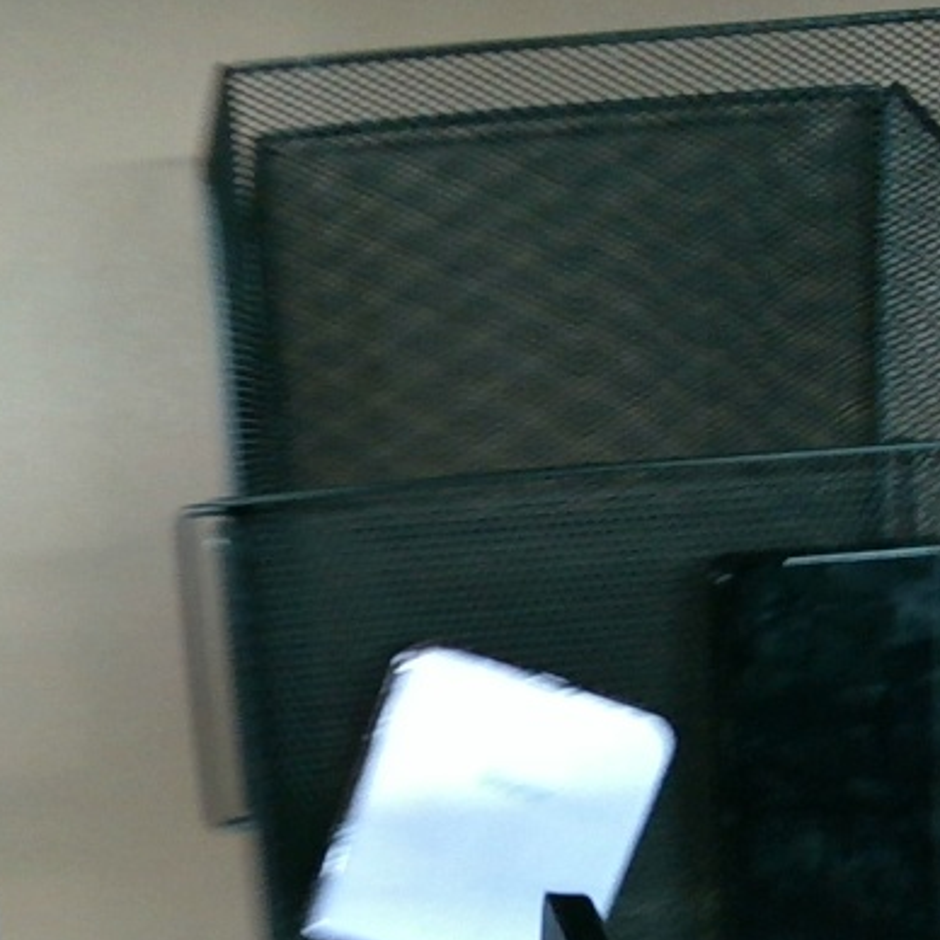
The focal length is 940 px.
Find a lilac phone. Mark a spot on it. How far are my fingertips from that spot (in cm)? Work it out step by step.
Where the fingertips would meet: at (276, 917), depth ≈ 16.4 cm
Lilac phone: at (490, 822), depth ≈ 24.6 cm
Ahead = object depth − fingertip depth = 24.6 − 16.4 = 8.2 cm
Right of the fingertips ≈ 5.1 cm
Down from the fingertips ≈ 0.5 cm
Straight-line distance = √(ahead² + right² + down²) = √(8.2² + 5.1² + 0.5²) = 9.7 cm
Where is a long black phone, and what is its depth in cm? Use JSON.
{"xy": [853, 817], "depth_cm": 24.8}
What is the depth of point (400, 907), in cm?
24.8
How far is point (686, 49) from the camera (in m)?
0.355
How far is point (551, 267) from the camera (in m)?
0.364
